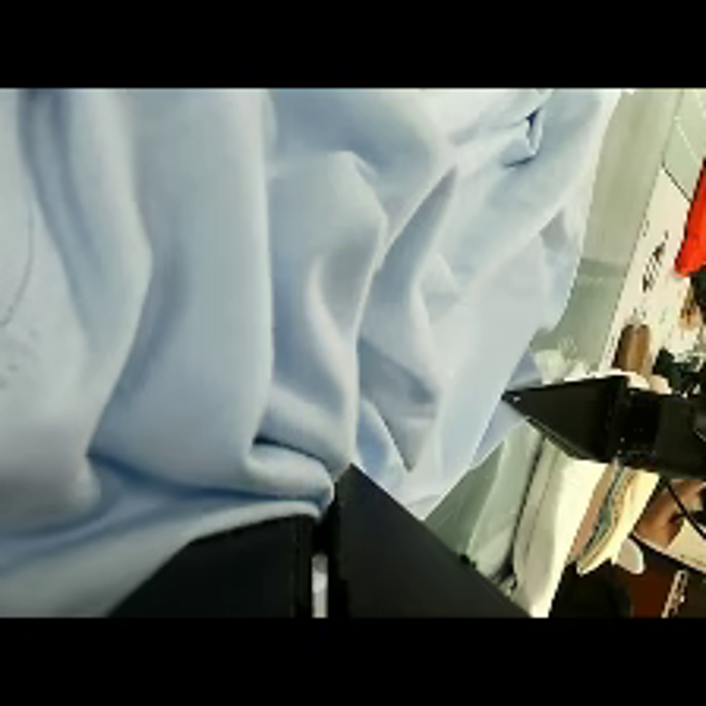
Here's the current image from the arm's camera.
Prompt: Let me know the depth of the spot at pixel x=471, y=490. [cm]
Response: 59.3 cm.

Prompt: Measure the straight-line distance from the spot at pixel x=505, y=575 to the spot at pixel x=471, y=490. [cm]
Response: 23.8 cm.

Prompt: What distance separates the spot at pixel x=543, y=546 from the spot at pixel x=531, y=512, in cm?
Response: 3.9 cm.

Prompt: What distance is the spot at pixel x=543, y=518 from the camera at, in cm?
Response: 79.2 cm.

